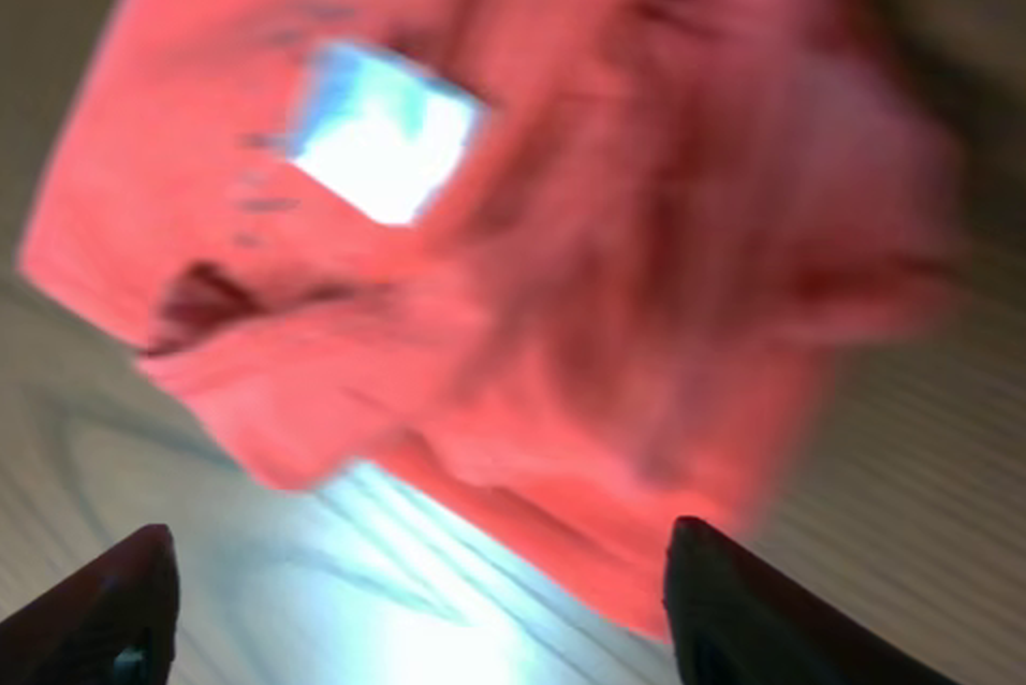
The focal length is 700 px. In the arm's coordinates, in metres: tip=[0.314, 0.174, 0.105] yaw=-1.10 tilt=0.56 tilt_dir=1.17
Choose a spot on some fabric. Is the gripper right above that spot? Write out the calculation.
Fabric: at (559, 346)
Spot straight below the gripper: (551, 455)
Error right in the image ≈ 0.002 m
Error up in the image ≈ 0.029 m
Image right, in the arm's axes = (cos(yaw), sin(yaw)) = (cos(-1.10), sin(-1.10)) = (0.454, -0.891)
Image up, in the arm's axes = (-sin(yaw), cos(yaw)) = (0.891, 0.454)
Move = error right · image right + error up · image up = 0.002 · (0.454, -0.891) + 0.029 · (0.891, 0.454) = (0.027, 0.011) m
Goal = tip + move = (0.314, 0.174) + (0.027, 0.011) = (0.341, 0.185) m
Distance to move = √(0.027² + 0.011²) = 0.029 m
Lined up (within 0.02 m)? 0.029 ≥ 0.02, so no
